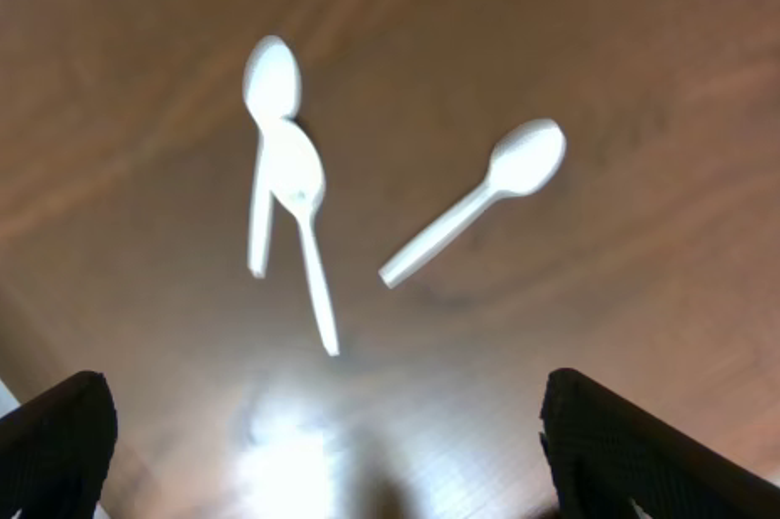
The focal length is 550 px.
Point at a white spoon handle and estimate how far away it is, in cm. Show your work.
Pixel: (432, 239)
Edges: (383, 280), (491, 192)
Size in the image = √((491 - 383)² + (280 - 192)²) = 139 px
Actual size ≈ 10.2 cm
Depth = focal length × actual size / size in the image = 550 × 10.2 / 139 = 40.4 cm
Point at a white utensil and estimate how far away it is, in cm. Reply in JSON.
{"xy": [273, 74], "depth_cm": 39.3}
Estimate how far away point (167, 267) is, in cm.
40.0
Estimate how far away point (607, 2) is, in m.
0.391
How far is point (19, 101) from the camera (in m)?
0.394
